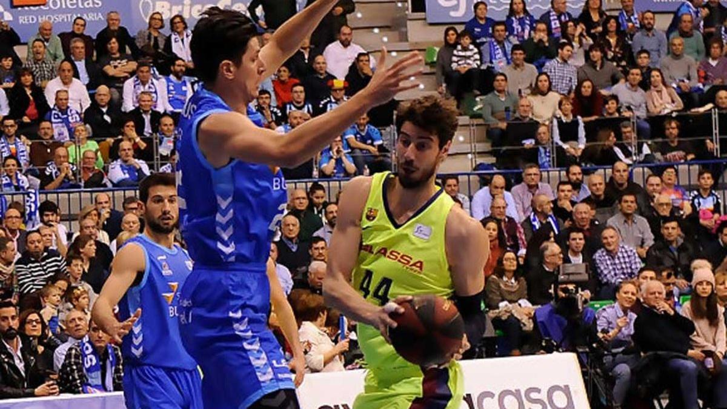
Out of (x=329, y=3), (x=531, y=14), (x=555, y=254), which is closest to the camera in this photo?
(x=329, y=3)

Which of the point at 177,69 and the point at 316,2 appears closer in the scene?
the point at 316,2

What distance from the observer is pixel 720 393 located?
14.3 m

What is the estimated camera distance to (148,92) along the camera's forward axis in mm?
20281

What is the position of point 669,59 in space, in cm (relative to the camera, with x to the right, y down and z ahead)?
(470, -223, 2338)

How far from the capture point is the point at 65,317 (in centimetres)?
1391

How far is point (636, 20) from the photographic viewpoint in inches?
970

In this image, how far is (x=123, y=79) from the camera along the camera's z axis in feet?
70.5

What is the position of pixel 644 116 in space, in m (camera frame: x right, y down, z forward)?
(3.98, -1.25, 21.61)

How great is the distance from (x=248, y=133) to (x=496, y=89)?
16.4 meters

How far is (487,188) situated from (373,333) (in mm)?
11990

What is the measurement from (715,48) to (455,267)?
699 inches

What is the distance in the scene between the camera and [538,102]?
2156cm

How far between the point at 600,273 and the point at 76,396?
7419mm

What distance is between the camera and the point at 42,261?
53.2ft

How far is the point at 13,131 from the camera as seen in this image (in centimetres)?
1917

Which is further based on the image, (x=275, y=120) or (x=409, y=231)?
(x=275, y=120)

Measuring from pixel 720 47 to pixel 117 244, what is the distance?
1350 centimetres

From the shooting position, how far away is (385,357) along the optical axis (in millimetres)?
6660

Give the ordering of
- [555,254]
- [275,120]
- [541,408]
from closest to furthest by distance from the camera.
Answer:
[541,408] < [555,254] < [275,120]

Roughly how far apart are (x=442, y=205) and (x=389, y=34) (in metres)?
17.8

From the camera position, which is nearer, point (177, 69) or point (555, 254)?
point (555, 254)

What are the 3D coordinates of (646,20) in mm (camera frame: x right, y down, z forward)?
(4416, -2872, 23750)
